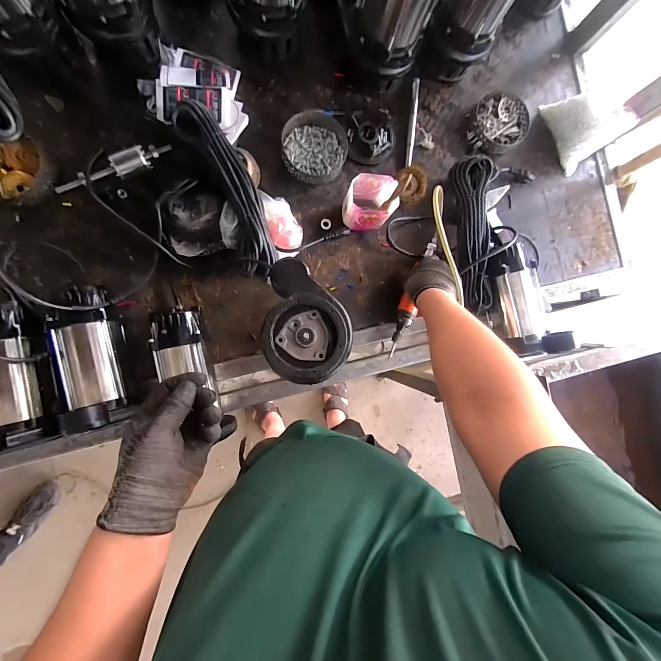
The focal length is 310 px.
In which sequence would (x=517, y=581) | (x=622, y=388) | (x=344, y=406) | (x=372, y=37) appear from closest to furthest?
(x=517, y=581) < (x=372, y=37) < (x=622, y=388) < (x=344, y=406)

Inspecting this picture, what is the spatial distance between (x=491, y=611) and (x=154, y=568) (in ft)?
0.983

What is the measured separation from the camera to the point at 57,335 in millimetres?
499

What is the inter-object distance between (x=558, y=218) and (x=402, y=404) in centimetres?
105.7

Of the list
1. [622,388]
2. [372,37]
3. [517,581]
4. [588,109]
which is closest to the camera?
[517,581]

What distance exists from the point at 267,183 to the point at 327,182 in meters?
0.129

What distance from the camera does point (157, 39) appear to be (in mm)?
610

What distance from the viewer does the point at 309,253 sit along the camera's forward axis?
658 millimetres

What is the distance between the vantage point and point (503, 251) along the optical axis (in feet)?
2.076

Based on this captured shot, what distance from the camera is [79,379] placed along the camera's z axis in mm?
503

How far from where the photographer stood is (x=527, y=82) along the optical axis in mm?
773

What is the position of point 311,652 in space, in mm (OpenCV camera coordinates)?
(-12, 197, 191)

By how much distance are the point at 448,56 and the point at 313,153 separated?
0.361 meters

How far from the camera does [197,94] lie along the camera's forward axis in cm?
59.8

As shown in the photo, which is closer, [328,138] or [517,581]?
[517,581]

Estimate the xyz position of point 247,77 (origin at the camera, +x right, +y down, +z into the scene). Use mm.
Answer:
(-175, -531, 656)

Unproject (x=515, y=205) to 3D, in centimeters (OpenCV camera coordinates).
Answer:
(44.3, -29.9, 74.9)

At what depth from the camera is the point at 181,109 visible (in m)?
0.547

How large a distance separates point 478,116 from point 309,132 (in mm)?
395

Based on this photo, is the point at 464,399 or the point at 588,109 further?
the point at 588,109

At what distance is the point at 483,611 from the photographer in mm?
177

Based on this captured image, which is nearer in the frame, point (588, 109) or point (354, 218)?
point (354, 218)

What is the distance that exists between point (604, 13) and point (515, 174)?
0.383 metres
